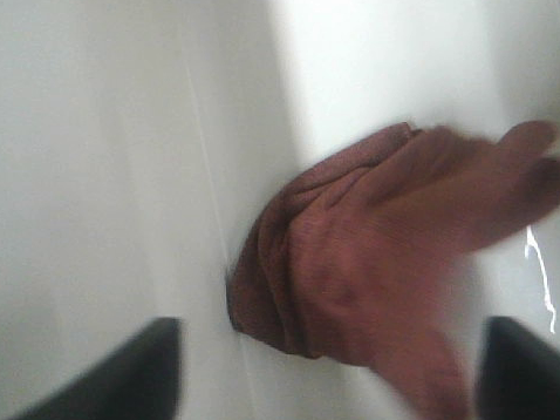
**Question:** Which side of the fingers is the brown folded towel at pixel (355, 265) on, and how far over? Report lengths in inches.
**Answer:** Right 0.7 in.

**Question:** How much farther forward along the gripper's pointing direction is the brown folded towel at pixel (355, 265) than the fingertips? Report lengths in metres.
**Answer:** Roughly 0.185 m.

